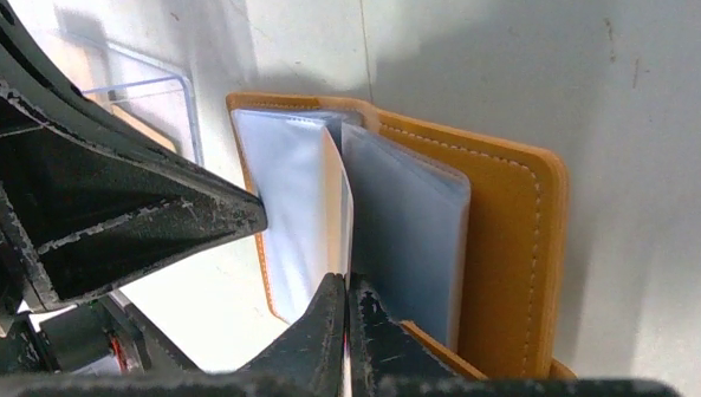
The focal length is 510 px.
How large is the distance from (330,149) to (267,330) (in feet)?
0.436

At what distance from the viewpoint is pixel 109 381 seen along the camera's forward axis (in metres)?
0.034

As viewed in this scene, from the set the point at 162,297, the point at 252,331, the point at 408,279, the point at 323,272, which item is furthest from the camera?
the point at 162,297

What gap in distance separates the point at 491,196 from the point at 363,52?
56 mm

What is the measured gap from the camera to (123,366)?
0.532 metres

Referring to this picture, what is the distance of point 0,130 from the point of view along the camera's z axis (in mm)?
155

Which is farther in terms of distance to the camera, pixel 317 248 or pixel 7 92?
pixel 317 248

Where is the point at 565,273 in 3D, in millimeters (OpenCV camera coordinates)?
(51, 18, 119)

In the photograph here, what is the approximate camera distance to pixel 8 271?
0.167 metres

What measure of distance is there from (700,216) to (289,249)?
0.141 metres

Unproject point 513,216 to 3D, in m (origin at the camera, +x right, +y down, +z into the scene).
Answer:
(0.039, 0.004, 0.120)

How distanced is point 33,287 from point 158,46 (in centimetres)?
13.0

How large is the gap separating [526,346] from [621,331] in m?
0.023

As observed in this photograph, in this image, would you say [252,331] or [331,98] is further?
[252,331]

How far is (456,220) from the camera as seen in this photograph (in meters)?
0.125

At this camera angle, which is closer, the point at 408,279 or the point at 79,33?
the point at 408,279

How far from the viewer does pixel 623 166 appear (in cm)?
10.2

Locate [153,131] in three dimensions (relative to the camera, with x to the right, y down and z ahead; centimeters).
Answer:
(-11.1, -3.7, 28.8)

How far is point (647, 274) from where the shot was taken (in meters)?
0.104

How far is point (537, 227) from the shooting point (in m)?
0.115

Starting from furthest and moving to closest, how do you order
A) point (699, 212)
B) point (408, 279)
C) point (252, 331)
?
1. point (252, 331)
2. point (408, 279)
3. point (699, 212)

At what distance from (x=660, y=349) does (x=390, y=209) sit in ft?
0.239

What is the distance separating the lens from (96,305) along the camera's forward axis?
53.3 centimetres
